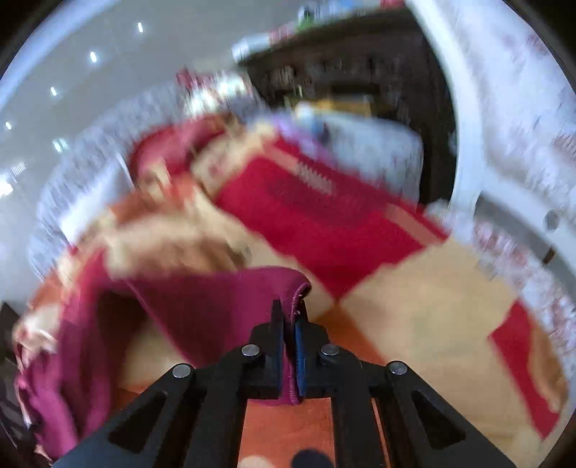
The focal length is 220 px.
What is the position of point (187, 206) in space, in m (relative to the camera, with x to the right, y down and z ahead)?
(-0.159, -0.069, 0.337)

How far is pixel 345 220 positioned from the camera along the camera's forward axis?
236mm

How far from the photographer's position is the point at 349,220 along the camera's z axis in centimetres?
23.3

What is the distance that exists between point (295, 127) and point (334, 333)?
0.34 meters

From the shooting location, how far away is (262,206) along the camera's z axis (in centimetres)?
29.4

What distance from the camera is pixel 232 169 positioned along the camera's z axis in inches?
13.60

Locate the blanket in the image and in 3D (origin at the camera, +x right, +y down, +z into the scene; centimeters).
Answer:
(414,313), at (9.0, 4.5, 12.9)

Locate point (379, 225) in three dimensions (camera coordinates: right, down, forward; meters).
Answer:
(0.093, -0.022, 0.200)

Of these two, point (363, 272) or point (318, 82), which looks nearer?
point (363, 272)

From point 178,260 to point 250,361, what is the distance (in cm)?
24.6

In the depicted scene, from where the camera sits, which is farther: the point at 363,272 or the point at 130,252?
the point at 130,252

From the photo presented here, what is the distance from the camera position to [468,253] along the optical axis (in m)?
0.16

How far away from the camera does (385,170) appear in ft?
1.17

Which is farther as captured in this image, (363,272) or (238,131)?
(238,131)

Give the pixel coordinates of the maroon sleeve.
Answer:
(223, 299)

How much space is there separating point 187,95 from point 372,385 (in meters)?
0.95

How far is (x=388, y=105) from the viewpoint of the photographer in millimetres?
489

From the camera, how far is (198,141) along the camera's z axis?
0.56 m

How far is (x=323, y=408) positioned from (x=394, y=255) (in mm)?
132
